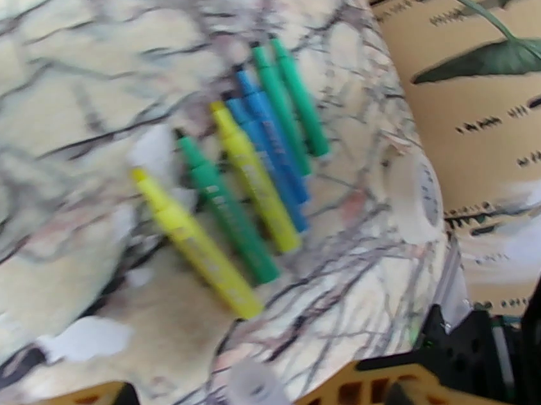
From the camera's view, does the gripper sit left or right of the teal pen seen at (305,109)? -> left
Is the Euclidean distance from the gripper fingertips to the tape roll seen at (416,202) greater than 30 inches? Reply YES or NO. -> NO
Direction in the image for moving the pen cap seen at (257,395) to the teal pen seen at (305,109)? Answer up or down. -> up
